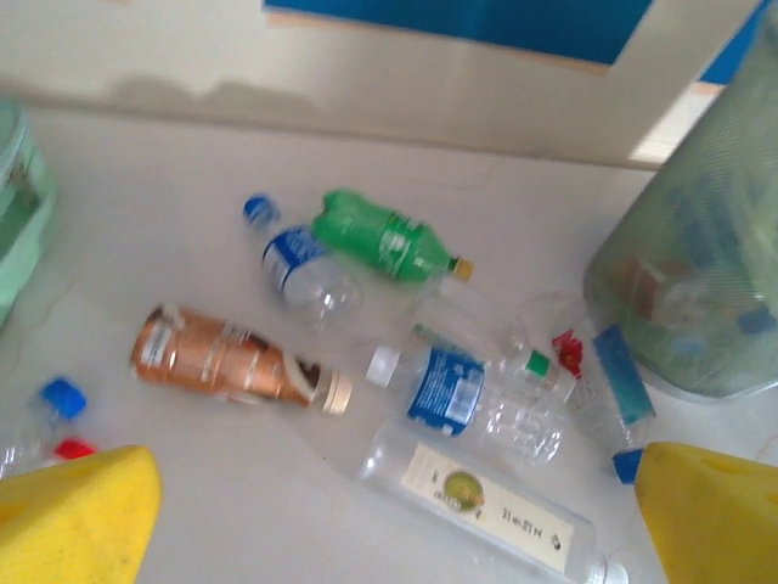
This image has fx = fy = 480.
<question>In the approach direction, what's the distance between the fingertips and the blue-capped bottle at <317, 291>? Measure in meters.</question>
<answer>0.290</answer>
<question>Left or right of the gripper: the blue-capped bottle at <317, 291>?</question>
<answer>left</answer>
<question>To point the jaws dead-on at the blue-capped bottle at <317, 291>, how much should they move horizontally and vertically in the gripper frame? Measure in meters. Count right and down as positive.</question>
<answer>[-0.063, 0.101]</answer>
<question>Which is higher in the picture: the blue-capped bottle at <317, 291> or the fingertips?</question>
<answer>the blue-capped bottle at <317, 291></answer>
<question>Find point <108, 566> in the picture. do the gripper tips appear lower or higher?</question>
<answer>higher</answer>
